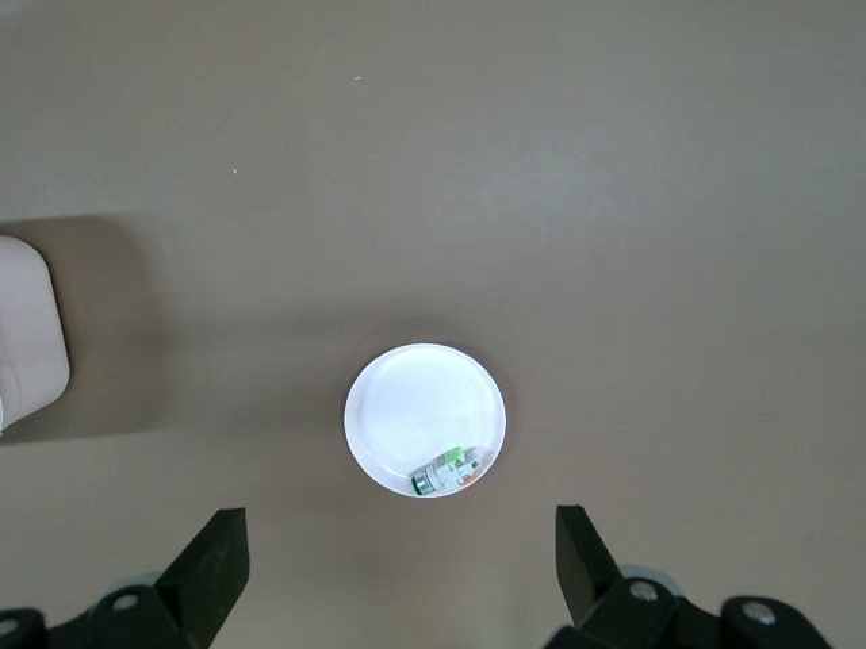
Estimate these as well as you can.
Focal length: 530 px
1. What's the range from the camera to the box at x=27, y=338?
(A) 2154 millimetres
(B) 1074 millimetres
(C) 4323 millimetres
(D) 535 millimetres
(D) 535 millimetres
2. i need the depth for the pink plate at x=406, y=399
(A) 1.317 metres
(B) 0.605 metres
(B) 0.605 metres
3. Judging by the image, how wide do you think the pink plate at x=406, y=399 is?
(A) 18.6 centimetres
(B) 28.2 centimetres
(A) 18.6 centimetres
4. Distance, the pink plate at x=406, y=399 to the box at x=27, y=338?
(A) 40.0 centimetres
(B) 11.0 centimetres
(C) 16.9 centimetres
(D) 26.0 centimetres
(A) 40.0 centimetres
